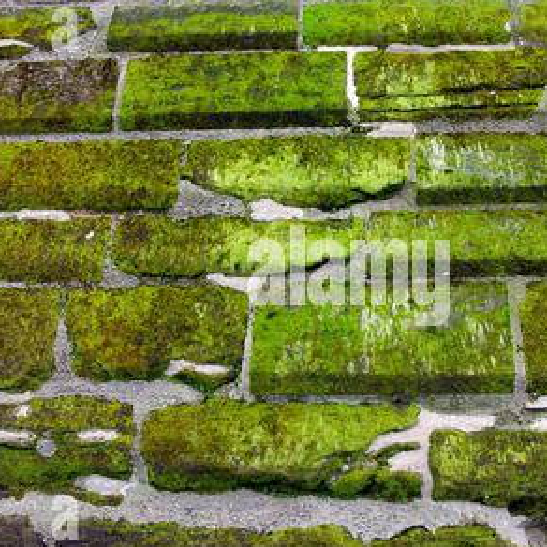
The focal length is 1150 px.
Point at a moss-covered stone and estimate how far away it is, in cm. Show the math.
Position in the image: (205, 542)
Edge pixels: (59, 542), (362, 546)
Size in pixels = √((362 − 59)² + (546 − 542)²) = 303 px
Actual size ≈ 48.4 cm
Depth = focal length × actual size / size in pixels = 1150 × 48.4 / 303 = 183.7 cm
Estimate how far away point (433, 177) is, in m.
1.99
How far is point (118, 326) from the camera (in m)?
1.91
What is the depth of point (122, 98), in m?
2.07
